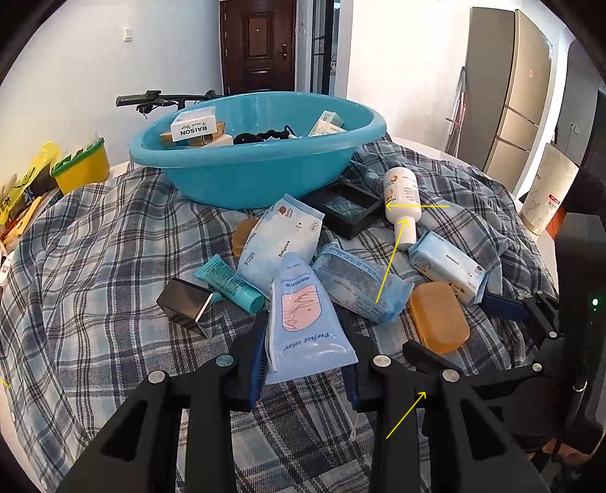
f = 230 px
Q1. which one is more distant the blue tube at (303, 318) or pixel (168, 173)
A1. Pixel (168, 173)

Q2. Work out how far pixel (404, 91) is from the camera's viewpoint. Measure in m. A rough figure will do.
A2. Approximately 1.21 metres

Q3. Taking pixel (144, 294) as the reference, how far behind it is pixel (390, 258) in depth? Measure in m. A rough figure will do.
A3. Approximately 0.04 metres

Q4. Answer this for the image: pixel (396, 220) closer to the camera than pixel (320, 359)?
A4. Nope

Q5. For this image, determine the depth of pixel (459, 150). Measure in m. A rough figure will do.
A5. Approximately 1.38 metres

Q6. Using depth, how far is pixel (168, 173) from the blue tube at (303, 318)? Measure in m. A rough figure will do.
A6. Approximately 0.22 metres

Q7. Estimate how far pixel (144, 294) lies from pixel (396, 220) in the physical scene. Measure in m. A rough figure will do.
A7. Approximately 0.25 metres

